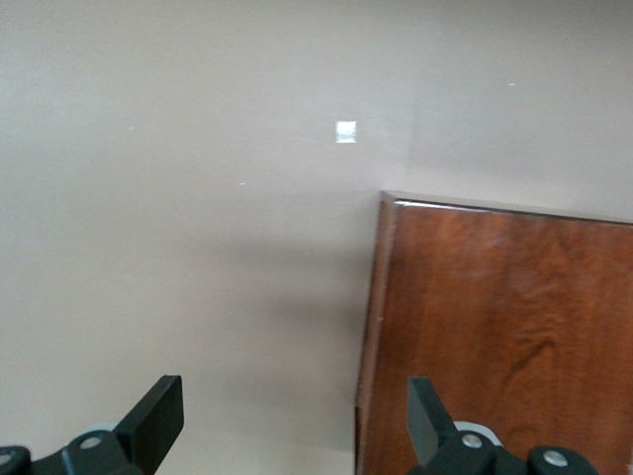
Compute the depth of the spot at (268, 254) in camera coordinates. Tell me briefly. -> Estimated at 22.6 inches.
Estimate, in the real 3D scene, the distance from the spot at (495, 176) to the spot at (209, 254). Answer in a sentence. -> It's about 16.9 inches.
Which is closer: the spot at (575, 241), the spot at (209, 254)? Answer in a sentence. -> The spot at (575, 241) is the nearer one.
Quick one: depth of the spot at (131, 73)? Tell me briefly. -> Looks like 21.5 inches.
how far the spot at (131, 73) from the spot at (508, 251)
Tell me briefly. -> roughly 21.5 inches
